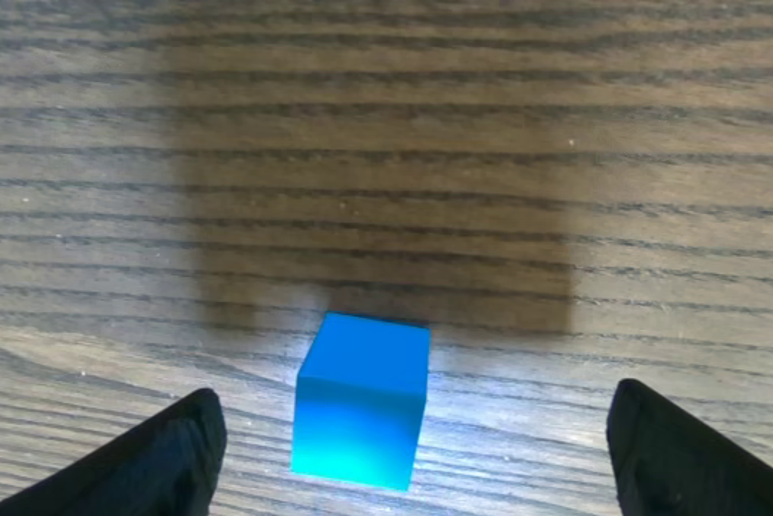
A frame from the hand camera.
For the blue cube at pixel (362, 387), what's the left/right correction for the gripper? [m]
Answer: 0.009 m left.
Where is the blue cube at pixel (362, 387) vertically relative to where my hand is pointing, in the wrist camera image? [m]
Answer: About 0.008 m up.
